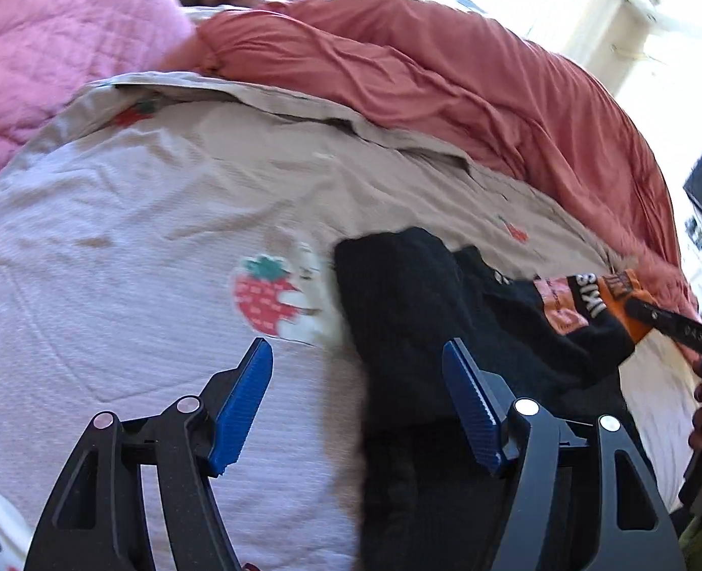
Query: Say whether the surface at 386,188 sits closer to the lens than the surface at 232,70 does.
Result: Yes.
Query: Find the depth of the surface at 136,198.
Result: 21.3 cm.
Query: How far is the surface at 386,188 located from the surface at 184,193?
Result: 23.6 cm.
